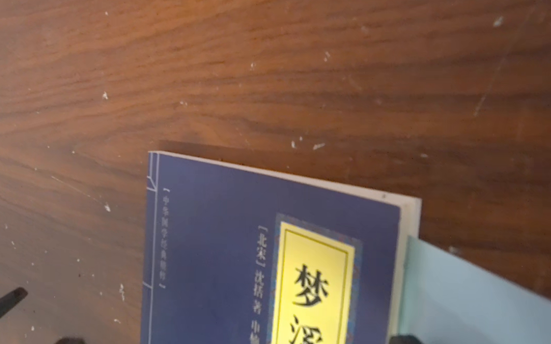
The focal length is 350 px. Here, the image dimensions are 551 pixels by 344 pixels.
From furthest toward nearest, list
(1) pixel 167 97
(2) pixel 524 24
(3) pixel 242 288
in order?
(1) pixel 167 97, (3) pixel 242 288, (2) pixel 524 24

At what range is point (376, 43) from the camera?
124 mm

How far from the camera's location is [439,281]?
0.119 meters

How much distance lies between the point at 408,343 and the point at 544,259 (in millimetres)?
48

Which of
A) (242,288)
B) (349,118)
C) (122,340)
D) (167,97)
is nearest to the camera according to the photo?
(349,118)

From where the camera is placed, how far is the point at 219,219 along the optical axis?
156 mm

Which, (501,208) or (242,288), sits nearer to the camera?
(501,208)

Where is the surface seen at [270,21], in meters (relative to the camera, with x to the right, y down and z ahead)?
(-0.003, -0.058, 0.142)

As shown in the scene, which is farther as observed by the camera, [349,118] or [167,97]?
[167,97]

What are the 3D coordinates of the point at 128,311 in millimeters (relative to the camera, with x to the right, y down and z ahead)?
(-89, 78, 203)

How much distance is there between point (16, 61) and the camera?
0.269 metres

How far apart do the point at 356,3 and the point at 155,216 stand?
0.132 meters

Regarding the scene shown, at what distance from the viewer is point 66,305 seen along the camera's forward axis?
0.796 feet

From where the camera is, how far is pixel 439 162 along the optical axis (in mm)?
118

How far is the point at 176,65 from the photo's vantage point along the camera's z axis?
169mm

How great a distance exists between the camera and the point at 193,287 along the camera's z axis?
0.167 metres

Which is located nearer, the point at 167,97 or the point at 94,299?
the point at 167,97

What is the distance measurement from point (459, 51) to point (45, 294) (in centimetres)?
30.7

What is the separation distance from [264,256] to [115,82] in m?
0.133

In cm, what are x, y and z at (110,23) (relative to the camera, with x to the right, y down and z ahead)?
(-10.2, -8.6, 19.6)

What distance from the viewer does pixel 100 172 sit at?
209 millimetres

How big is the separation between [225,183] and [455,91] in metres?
0.089

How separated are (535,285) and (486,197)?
0.024 m
